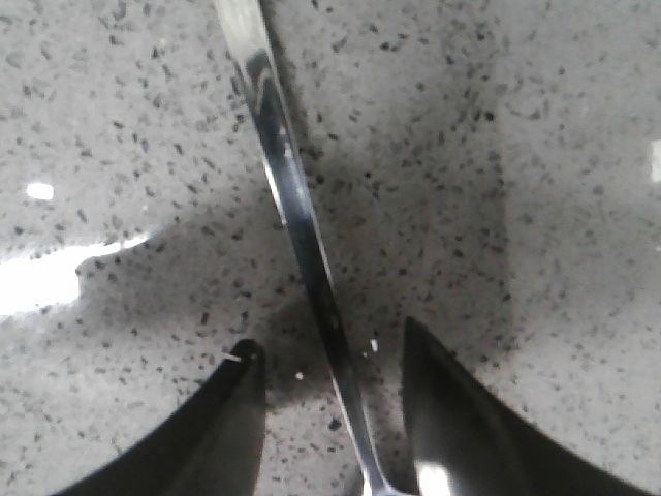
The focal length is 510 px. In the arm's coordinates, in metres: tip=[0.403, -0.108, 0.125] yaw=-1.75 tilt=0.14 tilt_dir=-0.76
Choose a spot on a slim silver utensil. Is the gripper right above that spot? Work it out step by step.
Slim silver utensil: at (242, 20)
Spot straight below the gripper: (335, 351)
Offset right in the image ~ -0.017 m
Offset up in the image ~ 0.077 m
Image right, in the arm's axes = (cos(yaw), sin(yaw)) = (cos(-1.75), sin(-1.75)) = (-0.178, -0.984)
Image up, in the arm's axes = (-sin(yaw), cos(yaw)) = (0.984, -0.178)
Move = offset right * image right + offset up * image up = -0.017 * (-0.178, -0.984) + 0.077 * (0.984, -0.178) = (0.079, 0.003) m
Goal = tip + move = (0.403, -0.108) + (0.079, 0.003) = (0.482, -0.105) m
Distance to move = sqrt(0.079**2 + 0.003**2) = 0.079 m
Lined up (within 0.02 m)? 0.079 >= 0.02, so no
